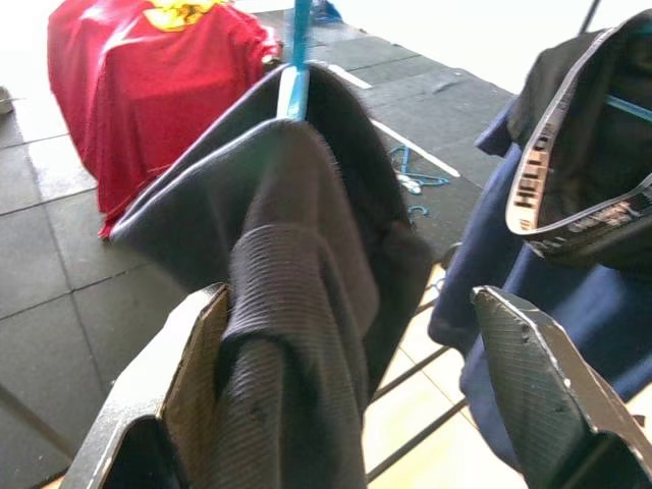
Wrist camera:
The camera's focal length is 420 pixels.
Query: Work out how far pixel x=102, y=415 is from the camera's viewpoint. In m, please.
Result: 0.066 meters.
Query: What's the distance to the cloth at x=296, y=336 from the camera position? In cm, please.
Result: 8.1 centimeters.
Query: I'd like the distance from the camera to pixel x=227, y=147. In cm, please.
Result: 12.3 centimeters.
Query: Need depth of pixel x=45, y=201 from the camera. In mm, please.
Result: 1323 millimeters.
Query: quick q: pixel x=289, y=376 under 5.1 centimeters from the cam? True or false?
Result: False.
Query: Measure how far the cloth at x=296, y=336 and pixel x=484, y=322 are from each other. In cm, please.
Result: 5.3 centimeters.
